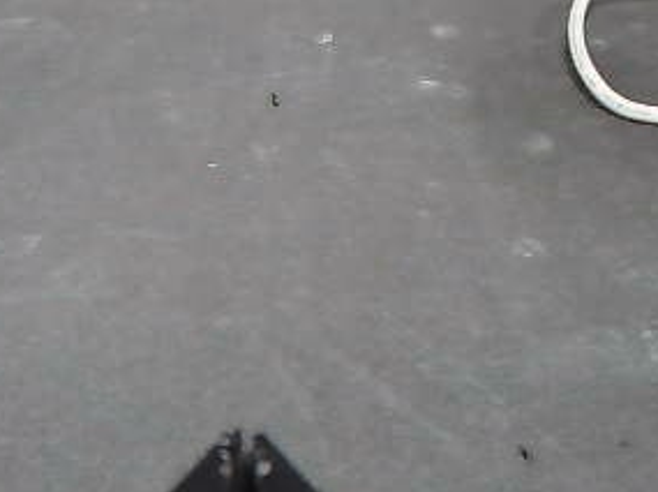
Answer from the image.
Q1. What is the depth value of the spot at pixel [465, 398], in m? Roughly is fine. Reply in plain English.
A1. About 0.33 m.

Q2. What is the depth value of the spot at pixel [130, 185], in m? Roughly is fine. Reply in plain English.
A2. About 0.44 m.

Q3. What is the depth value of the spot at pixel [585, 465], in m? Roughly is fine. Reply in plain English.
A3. About 0.30 m.

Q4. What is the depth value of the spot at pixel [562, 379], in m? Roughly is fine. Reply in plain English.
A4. About 0.33 m.

